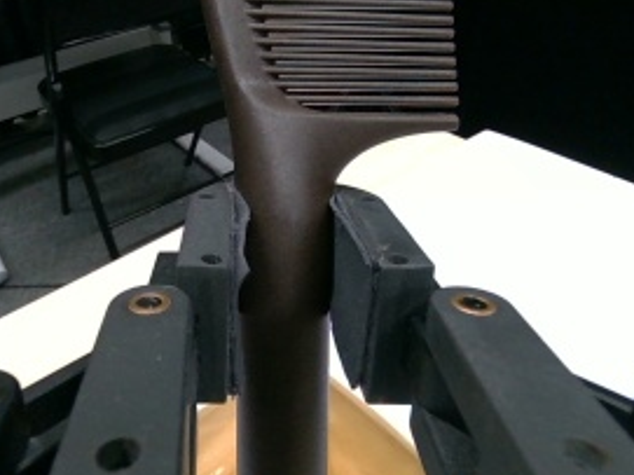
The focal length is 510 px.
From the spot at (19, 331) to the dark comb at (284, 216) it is 13.0 inches.
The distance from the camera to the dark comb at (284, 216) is 4.0 inches.
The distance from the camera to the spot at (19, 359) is 12.9 inches.
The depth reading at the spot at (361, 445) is 7.6 inches.
